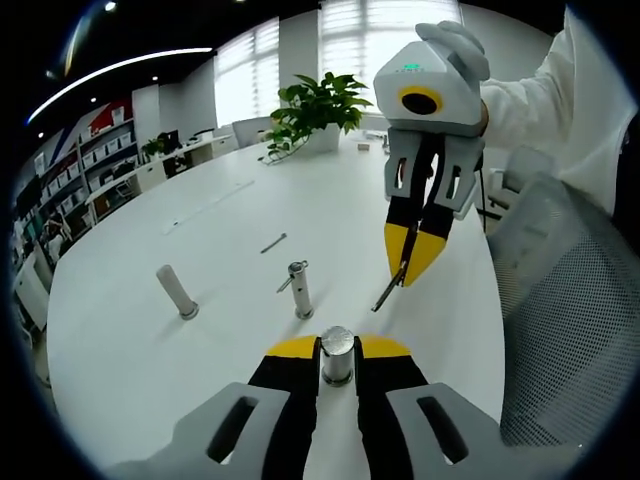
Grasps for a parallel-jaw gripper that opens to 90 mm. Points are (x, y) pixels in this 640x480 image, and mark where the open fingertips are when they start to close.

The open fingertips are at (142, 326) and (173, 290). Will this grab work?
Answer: No

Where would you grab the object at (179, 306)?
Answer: [[162, 302], [190, 280]]

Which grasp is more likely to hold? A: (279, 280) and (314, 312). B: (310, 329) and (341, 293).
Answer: A

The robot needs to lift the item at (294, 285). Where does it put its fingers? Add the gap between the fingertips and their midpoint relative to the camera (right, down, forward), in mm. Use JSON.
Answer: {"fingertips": [[260, 298], [334, 292]], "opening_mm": 67, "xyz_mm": [-32, 46, 181]}

